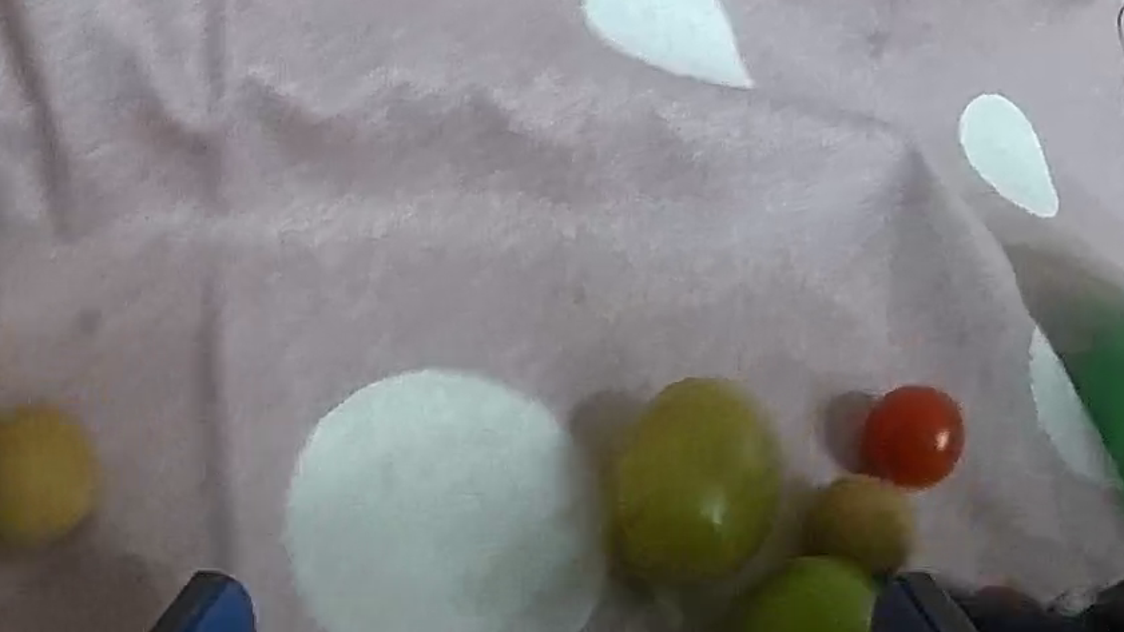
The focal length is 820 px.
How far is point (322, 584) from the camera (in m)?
0.148
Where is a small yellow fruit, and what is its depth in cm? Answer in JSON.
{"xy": [26, 476], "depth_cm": 11.9}
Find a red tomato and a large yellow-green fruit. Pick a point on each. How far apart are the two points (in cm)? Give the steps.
Red tomato: pixel (917, 428), depth: about 19.6 cm
Large yellow-green fruit: pixel (694, 483), depth: about 15.7 cm
Offset in the image plane: about 6.4 cm
Depth offset = 19.6 - 15.7 = 3.9 cm
Total distance = sqrt(offset in the image plane^2 + depth offset^2) = sqrt(6.4^2 + 3.9^2) = 7.5 cm
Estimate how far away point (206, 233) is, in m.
0.177
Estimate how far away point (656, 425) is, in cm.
16.6
